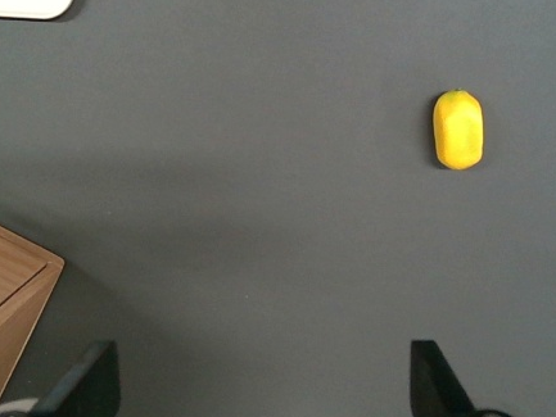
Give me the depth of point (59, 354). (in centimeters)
63.8
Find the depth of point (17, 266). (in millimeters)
535
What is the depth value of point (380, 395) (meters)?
0.638
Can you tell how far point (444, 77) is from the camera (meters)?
0.498
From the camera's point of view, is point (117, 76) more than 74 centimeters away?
no
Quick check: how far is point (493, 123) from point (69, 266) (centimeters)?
50.6
